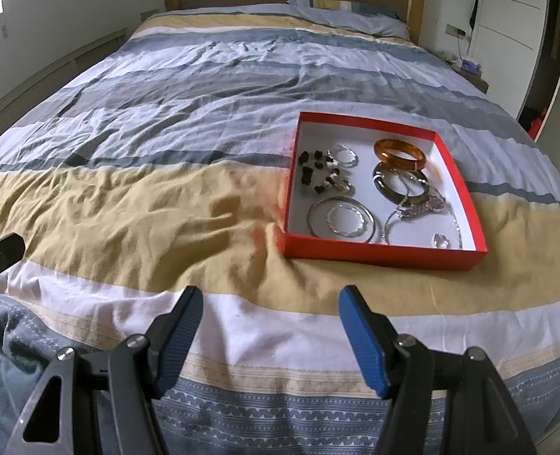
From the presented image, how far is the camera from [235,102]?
1.337ft

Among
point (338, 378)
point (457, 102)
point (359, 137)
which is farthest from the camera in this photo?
point (457, 102)

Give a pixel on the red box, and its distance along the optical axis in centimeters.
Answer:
(381, 252), 20.4 centimeters

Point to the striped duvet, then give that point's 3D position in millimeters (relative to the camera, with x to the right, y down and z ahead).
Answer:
(148,199), at (-143, -30, 257)

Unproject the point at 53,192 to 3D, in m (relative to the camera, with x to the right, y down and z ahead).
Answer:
(-0.331, -0.048, 0.269)

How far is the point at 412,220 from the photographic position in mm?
260

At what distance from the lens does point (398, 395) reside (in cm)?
5.2

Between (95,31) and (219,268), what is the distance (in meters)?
2.129

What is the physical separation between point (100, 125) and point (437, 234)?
56.9cm

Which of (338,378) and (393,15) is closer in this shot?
(338,378)

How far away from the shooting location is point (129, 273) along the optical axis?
7.86 inches

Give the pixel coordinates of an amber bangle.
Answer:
[400,153]

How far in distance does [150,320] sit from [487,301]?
30.5 cm

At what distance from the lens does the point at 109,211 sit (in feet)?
0.814

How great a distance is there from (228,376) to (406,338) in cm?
13.4

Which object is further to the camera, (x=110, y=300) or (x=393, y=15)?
(x=393, y=15)

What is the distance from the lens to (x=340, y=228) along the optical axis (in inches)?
10.01

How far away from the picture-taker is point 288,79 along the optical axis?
0.491m

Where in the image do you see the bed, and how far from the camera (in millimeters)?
(191, 199), 256 millimeters

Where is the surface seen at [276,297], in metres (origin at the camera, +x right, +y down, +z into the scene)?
(-0.003, 0.056, 0.202)

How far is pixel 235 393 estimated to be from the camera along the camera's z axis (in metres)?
0.151
